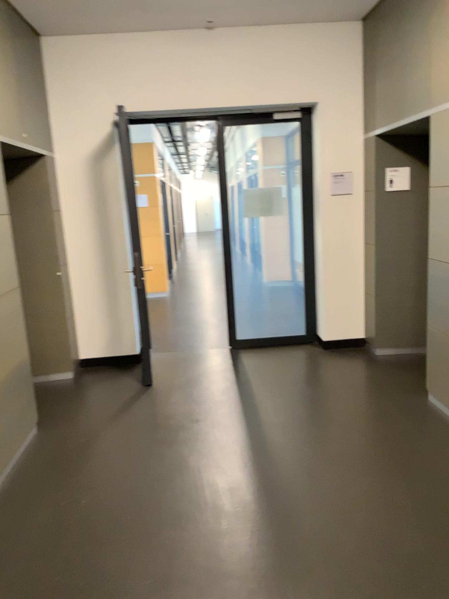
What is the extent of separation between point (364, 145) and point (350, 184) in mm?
409

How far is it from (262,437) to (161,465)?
0.71m

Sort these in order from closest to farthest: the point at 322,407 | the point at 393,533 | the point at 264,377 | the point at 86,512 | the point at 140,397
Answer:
the point at 393,533
the point at 86,512
the point at 322,407
the point at 140,397
the point at 264,377

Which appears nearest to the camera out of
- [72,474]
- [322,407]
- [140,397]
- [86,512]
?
[86,512]

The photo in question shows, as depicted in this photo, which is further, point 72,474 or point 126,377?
point 126,377

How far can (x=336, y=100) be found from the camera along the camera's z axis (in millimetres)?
4965

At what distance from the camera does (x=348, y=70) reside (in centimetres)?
489

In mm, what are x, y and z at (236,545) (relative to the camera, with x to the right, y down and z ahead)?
(60, 1188, 2361)

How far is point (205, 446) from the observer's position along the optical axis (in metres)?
3.30

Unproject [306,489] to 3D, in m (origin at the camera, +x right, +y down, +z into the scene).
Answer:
(0.46, 1.08, 2.77)

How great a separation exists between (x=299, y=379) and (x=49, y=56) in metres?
3.80

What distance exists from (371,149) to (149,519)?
12.1 feet

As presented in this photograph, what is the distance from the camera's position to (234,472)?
9.76 feet

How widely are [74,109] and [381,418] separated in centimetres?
401

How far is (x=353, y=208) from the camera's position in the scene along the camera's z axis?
16.4 ft

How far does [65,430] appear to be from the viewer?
3.66 m

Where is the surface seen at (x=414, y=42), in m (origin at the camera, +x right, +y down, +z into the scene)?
(1.38, -1.82, 3.63)

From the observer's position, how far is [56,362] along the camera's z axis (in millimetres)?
4770

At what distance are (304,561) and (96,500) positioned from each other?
3.93ft

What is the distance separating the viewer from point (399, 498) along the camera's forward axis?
263 centimetres

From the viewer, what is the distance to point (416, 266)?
473 centimetres

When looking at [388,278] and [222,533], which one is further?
[388,278]

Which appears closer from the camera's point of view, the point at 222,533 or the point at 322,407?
the point at 222,533
